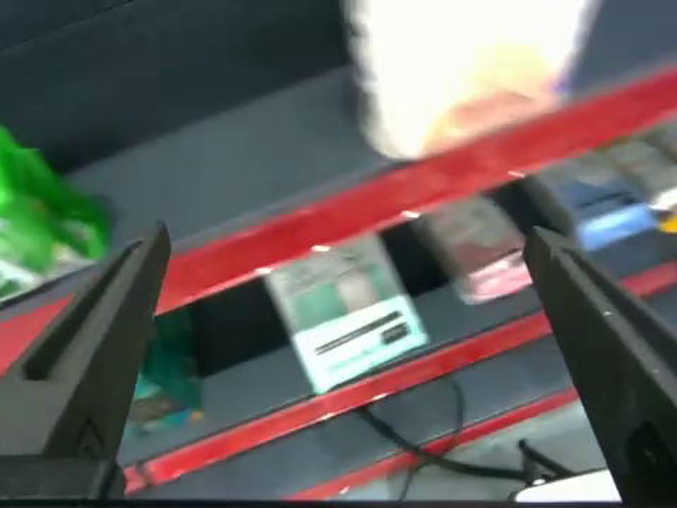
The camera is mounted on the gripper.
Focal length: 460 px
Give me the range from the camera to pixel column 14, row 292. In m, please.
0.322 metres
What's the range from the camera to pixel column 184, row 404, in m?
0.610 metres
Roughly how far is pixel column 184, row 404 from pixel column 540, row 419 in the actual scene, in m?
0.820 metres
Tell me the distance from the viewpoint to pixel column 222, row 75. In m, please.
0.463 metres
